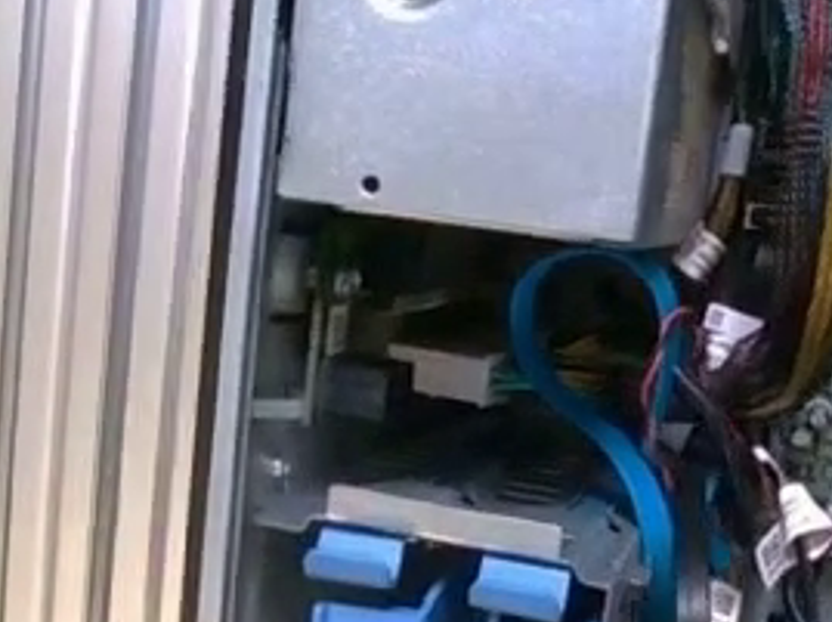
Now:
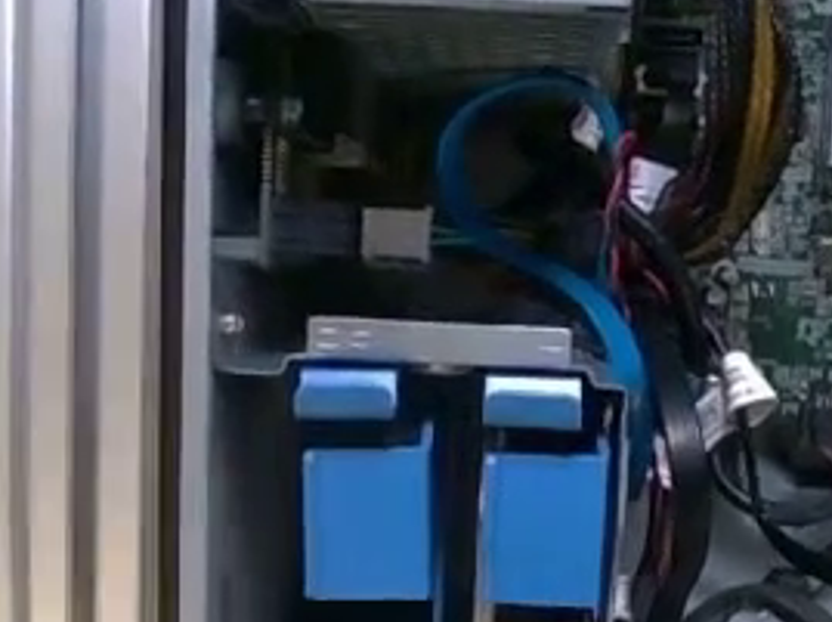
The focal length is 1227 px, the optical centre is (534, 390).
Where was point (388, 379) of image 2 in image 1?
[393, 551]
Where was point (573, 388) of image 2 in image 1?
[560, 579]
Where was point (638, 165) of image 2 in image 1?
[721, 313]
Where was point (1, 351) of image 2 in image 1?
[154, 399]
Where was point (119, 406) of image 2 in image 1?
hidden
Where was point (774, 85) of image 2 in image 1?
out of view
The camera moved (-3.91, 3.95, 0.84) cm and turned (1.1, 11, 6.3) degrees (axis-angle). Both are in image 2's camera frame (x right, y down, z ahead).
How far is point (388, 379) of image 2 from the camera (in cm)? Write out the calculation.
Same point in image 1: (393, 551)
Lens distortion: small
Corrected for the turn = (393, 551) rotated by (-1.1, -11, -6.3) degrees = (167, 611)
Shift in y = 611 - 379 = 232 px
Pixels from centre = 611 - 390 = 221 px
Depth = (focal length * move down - pixels from centre * move ahead) / shift = (1227 * 3.95 - 221 * 0.84) / 232 = (4846.65 - 185.64) / 232 = 4661.01 / 232 = 20.1 cm
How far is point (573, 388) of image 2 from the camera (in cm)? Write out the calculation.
Same point in image 1: (560, 579)
Lens distortion: small
Corrected for the turn = (560, 579) rotated by (-1.1, -11, -6.3) degrees = (345, 615)
Shift in x = 345 - 573 = -228 px
Pixels from centre = 345 - 534 = -189 px
Depth = (focal length * move right - pixels from centre * move ahead) / shift = (1227 * (-3.91) - (-189) * 0.84) / (-228) = (-4797.57 - (-158.76)) / (-228) = -4638.81 / (-228) = 20.3 cm
